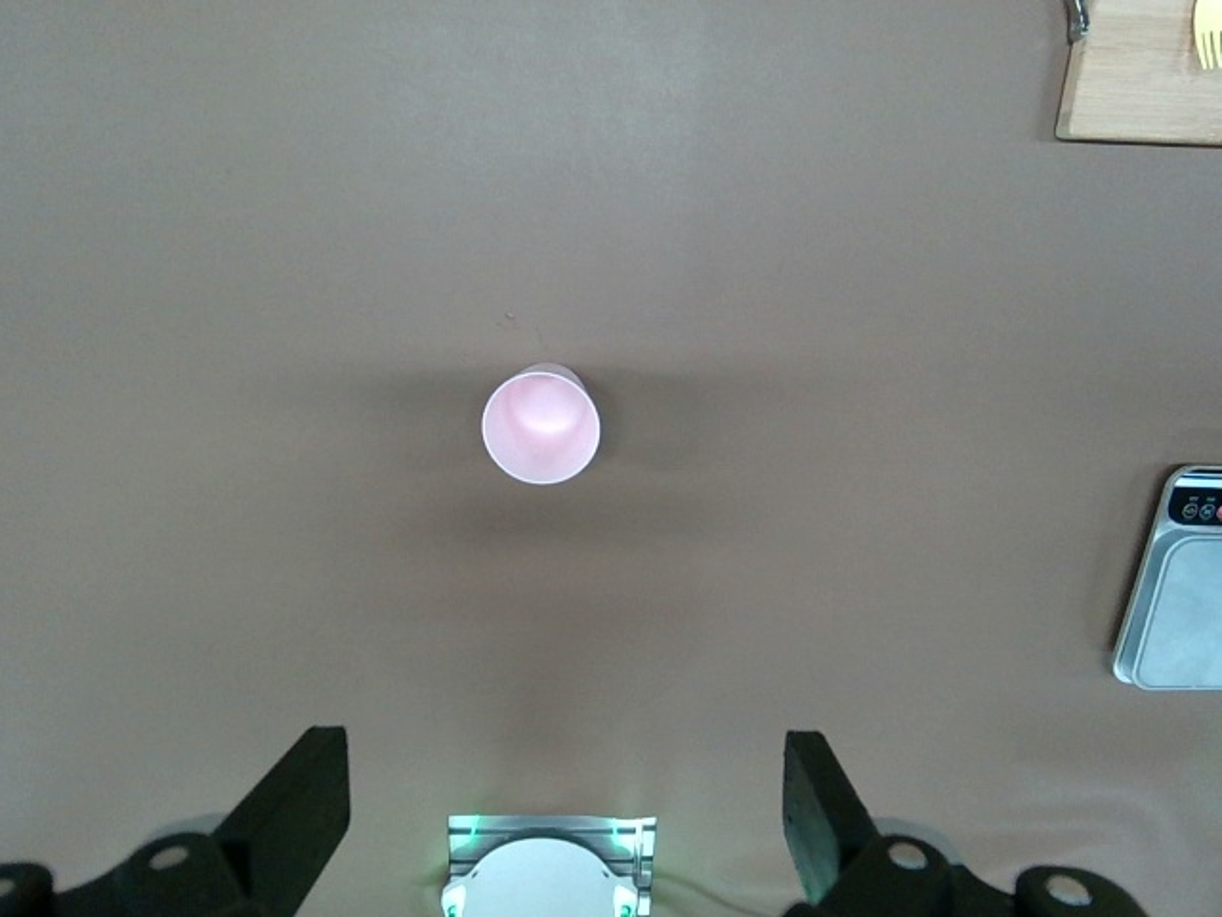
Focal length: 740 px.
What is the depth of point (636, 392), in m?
0.56
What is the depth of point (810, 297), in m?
0.54
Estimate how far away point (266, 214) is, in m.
0.51
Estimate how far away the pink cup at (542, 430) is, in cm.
53.0
